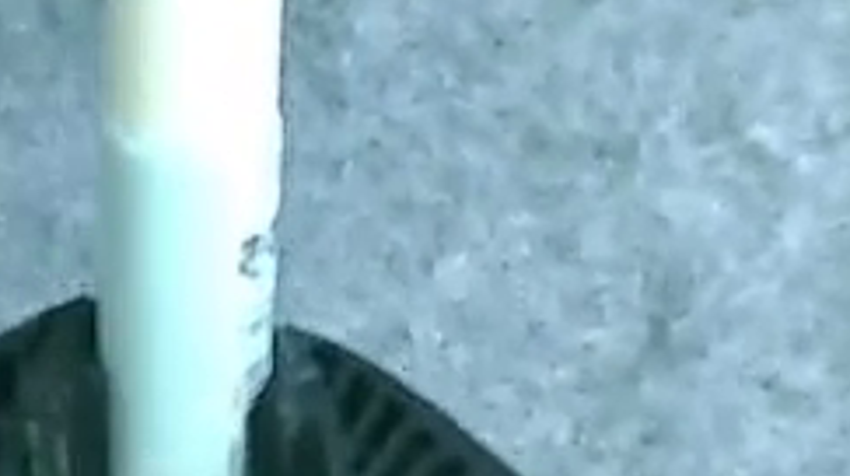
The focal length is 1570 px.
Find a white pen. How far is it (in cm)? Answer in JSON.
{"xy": [190, 117], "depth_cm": 11.0}
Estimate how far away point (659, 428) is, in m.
0.17
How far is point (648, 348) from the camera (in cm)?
16.8
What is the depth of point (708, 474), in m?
0.17
